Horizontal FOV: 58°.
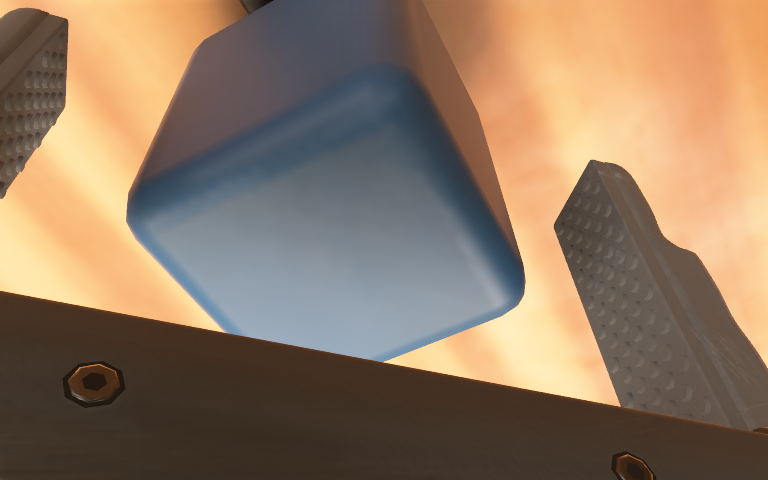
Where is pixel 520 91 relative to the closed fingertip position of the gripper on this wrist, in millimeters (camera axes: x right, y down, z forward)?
(50, -21, 54)

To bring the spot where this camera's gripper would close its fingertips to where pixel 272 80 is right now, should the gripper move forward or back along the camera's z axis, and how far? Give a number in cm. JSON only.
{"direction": "back", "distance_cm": 2.4}

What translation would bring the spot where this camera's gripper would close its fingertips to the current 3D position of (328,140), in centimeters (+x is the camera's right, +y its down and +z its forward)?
(0.1, 0.7, -3.9)

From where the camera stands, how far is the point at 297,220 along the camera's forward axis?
0.393 feet

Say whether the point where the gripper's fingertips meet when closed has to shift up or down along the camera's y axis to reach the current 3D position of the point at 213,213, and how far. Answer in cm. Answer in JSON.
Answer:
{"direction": "down", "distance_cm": 1.8}

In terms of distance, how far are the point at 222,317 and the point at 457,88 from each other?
74mm

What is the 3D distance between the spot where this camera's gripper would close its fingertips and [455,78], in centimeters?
3.5

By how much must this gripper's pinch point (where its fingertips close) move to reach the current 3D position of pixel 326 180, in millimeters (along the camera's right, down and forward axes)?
(0, 13, -36)

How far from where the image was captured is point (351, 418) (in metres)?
0.063

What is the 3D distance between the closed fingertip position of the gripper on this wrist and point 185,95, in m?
0.033

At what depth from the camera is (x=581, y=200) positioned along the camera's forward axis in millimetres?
156

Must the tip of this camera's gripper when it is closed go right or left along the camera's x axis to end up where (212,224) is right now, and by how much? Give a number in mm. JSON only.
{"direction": "left", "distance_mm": 20}

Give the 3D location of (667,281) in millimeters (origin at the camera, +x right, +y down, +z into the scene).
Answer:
(50, 7, 124)

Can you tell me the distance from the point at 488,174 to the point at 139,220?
0.070 m

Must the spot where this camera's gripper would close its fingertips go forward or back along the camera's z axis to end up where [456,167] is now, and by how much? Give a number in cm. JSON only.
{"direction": "back", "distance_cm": 3.2}

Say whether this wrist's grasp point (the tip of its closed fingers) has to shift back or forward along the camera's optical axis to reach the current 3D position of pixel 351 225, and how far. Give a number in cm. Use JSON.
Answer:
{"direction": "back", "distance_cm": 3.0}

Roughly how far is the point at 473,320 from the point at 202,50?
91 mm

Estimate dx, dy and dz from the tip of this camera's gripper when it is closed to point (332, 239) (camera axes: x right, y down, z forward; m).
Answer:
(0.001, 0.023, -0.028)

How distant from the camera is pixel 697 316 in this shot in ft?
0.384

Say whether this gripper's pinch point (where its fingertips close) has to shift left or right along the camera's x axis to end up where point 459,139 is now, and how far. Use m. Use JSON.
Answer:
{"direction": "right", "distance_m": 0.023}
